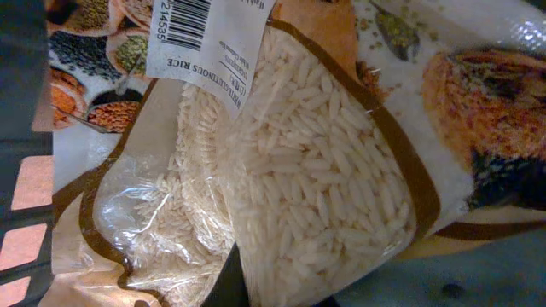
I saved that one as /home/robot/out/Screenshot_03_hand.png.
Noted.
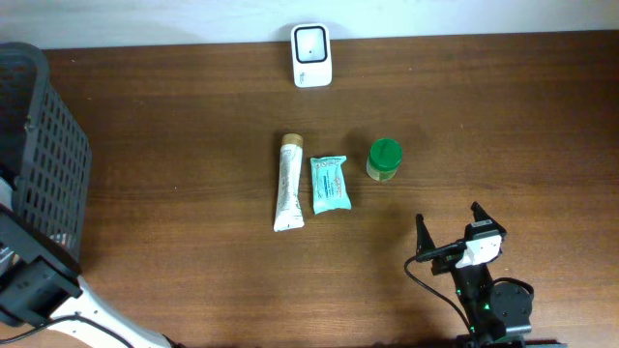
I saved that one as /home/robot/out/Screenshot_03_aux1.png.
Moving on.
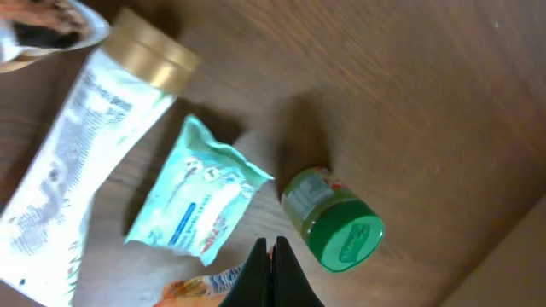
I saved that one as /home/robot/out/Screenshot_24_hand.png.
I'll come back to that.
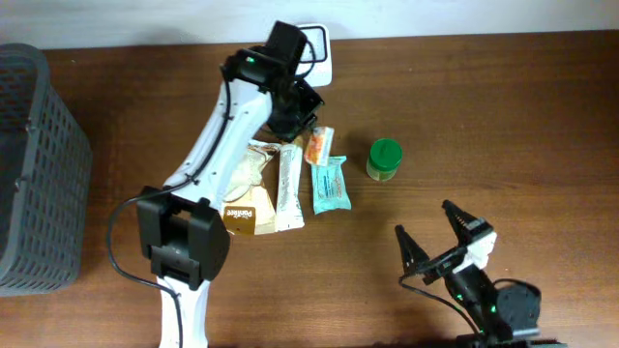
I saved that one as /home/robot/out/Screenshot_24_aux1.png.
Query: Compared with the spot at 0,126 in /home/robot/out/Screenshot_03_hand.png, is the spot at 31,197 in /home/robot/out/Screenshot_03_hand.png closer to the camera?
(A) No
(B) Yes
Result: A
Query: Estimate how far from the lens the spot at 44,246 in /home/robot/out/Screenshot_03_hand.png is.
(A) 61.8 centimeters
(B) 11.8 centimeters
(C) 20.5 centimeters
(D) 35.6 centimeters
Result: B
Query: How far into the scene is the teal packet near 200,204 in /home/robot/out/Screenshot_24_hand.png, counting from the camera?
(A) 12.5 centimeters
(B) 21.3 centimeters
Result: B
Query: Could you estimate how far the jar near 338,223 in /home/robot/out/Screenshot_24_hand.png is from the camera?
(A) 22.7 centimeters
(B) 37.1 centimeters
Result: A
